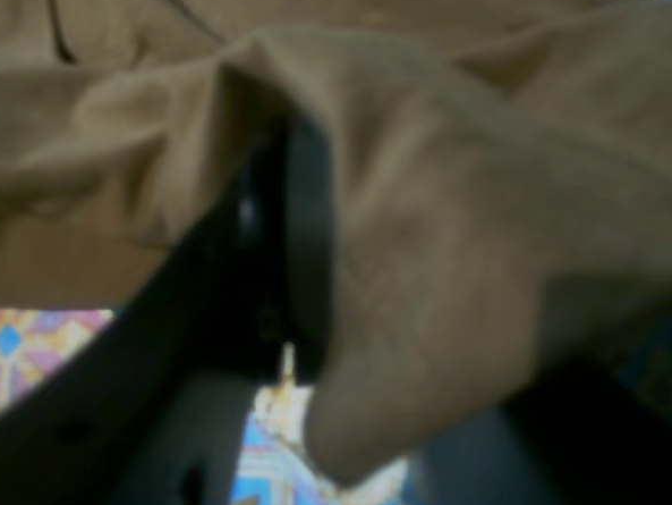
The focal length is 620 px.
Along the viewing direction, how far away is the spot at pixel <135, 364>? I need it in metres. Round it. 0.07
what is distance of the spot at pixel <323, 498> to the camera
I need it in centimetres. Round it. 17
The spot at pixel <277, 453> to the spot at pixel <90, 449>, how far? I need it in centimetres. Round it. 12
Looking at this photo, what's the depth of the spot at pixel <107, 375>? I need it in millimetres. 65
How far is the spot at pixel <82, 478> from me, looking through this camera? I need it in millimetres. 52
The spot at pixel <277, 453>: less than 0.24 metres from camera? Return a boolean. true
